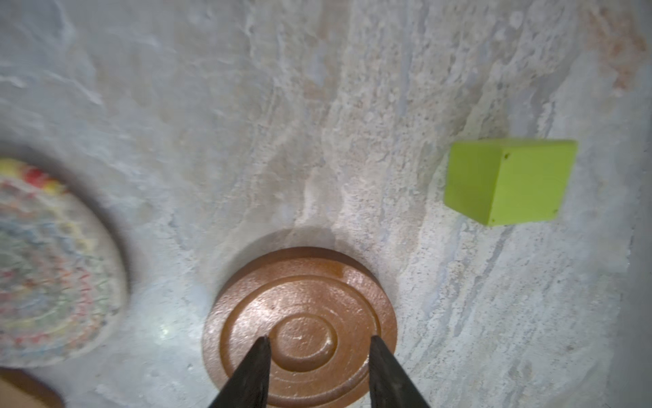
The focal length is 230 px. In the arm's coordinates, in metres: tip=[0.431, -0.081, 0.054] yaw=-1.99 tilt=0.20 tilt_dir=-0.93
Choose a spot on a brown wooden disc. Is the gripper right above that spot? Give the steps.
Brown wooden disc: at (304, 296)
Spot straight below the gripper: (312, 304)
Error right in the image: about -0.004 m
Error up in the image: about 0.005 m
Image right, in the arm's axes = (cos(yaw), sin(yaw)) = (cos(-1.99), sin(-1.99)) = (-0.407, -0.913)
Image up, in the arm's axes = (-sin(yaw), cos(yaw)) = (0.913, -0.407)
Move = error right * image right + error up * image up = -0.004 * (-0.407, -0.913) + 0.005 * (0.913, -0.407) = (0.006, 0.002) m
New position = tip + move = (0.431, -0.081) + (0.006, 0.002) = (0.437, -0.079) m
Length of the move = sqrt(0.006^2 + 0.002^2) = 0.006 m
Lined up (within 0.02 m)? 0.006 < 0.02, so yes
